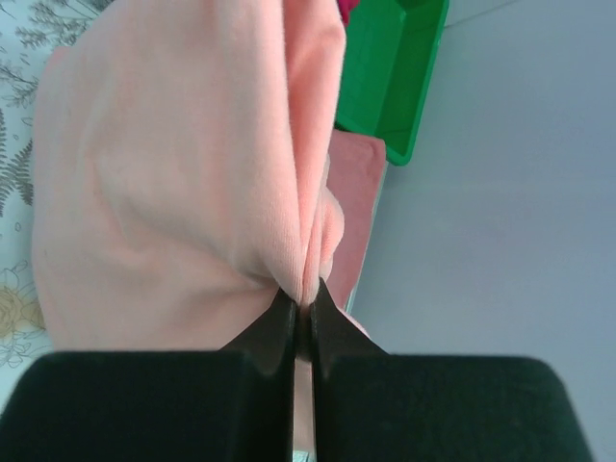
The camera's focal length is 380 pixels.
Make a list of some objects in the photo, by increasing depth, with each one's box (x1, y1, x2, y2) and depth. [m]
- red cloth: [327, 131, 386, 309], 0.393 m
- green plastic basket: [336, 0, 449, 166], 0.523 m

